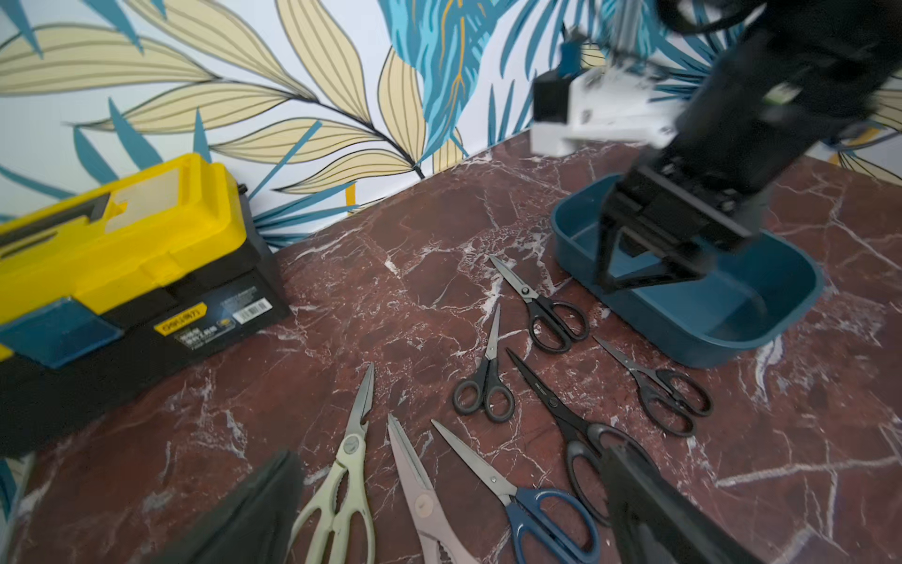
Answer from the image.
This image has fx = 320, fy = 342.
**Question:** My fingers vs the white barcode sticker seen at x=252, y=311: how far apart, left to right (centimeters)? Answer in JSON. Positive means right.
**Answer:** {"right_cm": -26}

**Question:** Determine the axial distance between the fingertips and the white barcode sticker seen at x=252, y=311. (Unit: centimeters) Answer in JSON.
**Answer:** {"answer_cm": 29}

**Question:** How far should the end effector advance along its axis to be level with the yellow-lidded toolbox seen at x=146, y=273 (centimeters)? Answer in JSON.
**Answer:** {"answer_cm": 22}

**Question:** Relative to my gripper, is the yellow-lidded toolbox seen at x=146, y=273 on the left or the right? Answer in JSON.
**Answer:** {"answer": "left"}

**Question:** distance from fingertips to the small yellow label seen at x=182, y=323 (centimeters)? Answer in JSON.
**Answer:** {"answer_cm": 42}

